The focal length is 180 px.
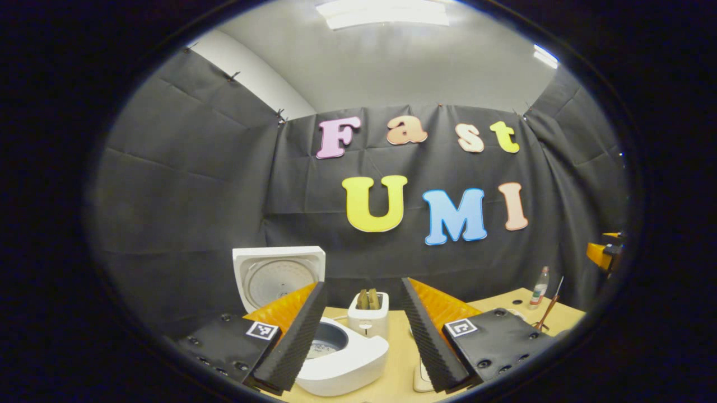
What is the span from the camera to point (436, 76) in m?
1.60

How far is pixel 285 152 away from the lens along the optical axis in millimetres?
1238

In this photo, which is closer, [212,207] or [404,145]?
[212,207]

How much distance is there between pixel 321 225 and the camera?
101.0 centimetres

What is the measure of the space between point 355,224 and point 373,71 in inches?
94.37

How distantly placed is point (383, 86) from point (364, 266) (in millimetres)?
2679

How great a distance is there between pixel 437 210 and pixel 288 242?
899 mm

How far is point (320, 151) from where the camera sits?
3.826ft

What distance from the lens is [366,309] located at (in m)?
0.58

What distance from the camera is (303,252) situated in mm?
457

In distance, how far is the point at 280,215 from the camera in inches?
42.96

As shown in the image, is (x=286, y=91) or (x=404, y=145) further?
(x=286, y=91)

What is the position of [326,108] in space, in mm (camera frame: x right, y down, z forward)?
(-608, -2026, 2859)

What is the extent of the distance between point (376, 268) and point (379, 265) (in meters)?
0.03

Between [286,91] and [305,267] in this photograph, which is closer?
[305,267]

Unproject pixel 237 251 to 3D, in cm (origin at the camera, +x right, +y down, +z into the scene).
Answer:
(-30.1, 13.4, 35.6)

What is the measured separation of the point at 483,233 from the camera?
2.625 feet
